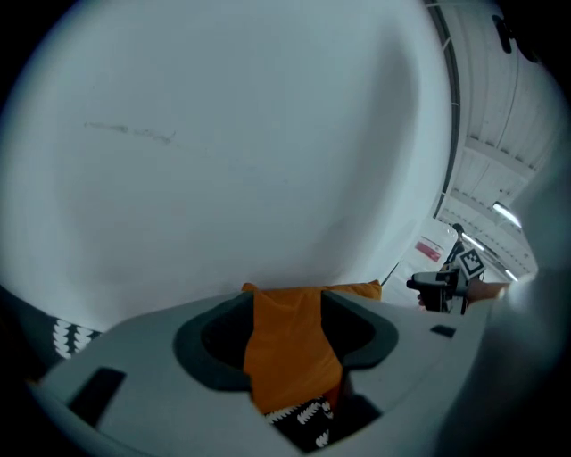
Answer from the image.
Input: How far would I have to move to get from pixel [211, 211] to pixel [301, 149] in a straight line?
[A] 52 centimeters [B] 25 centimeters [C] 12 centimeters [D] 6 centimeters
Output: [C] 12 centimeters
Input: How far back from the lens is pixel [301, 149]?
[A] 8 centimeters [B] 14 centimeters
Output: [B] 14 centimeters
Input: Estimate how far from the lens pixel [371, 231] is.
[A] 158 centimeters [B] 76 centimeters [C] 37 centimeters
Output: [C] 37 centimeters
Input: Find the distance between pixel [357, 120] and the camera.
[A] 16 centimeters [B] 10 centimeters
Output: [A] 16 centimeters
Input: What's the depth of pixel [288, 222] in this frame?
[A] 11 centimeters [B] 32 centimeters [C] 19 centimeters
Output: [C] 19 centimeters
Input: What is the true 3D distance from pixel [371, 231] to pixel [398, 296]?
[A] 22 centimeters [B] 75 centimeters [C] 40 centimeters
Output: [B] 75 centimeters
